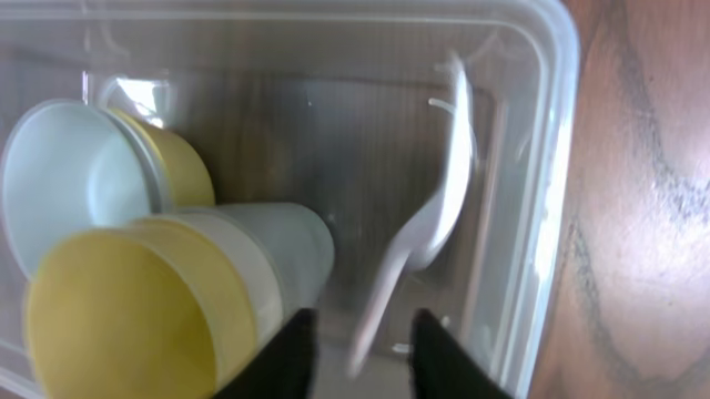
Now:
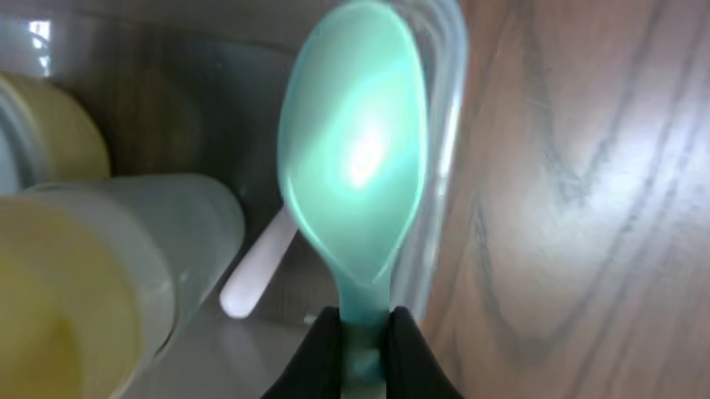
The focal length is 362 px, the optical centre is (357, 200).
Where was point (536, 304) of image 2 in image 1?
[658, 336]
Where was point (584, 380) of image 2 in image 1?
out of view
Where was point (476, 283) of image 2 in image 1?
[581, 311]
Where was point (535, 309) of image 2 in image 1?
[658, 343]
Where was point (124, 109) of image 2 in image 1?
[227, 149]
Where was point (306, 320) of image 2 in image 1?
[396, 350]
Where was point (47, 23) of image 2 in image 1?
[169, 83]
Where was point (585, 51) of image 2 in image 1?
[693, 54]
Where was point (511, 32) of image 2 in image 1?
[603, 45]
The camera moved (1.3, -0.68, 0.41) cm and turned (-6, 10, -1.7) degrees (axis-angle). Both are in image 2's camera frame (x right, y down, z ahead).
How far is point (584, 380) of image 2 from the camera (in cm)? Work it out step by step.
Same point in image 1: out of view, so can't triangulate
Estimated depth: about 20.1 cm
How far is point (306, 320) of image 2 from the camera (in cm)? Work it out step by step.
Same point in image 1: (396, 350)
Lens distortion: small
Corrected for the turn = (396, 350) rotated by (6, -10, 1.7) degrees = (329, 307)
Disparity in x = 329 - 306 = 23 px
Pixels from centre = 329 - 357 = -28 px
Depth = (focal length * move right - pixels from centre * move ahead) / disparity = (362 * 1.3 - (-28) * 0.41) / 23 = (470.6 - (-11.48)) / 23 = 482.08 / 23 = 21.0 cm
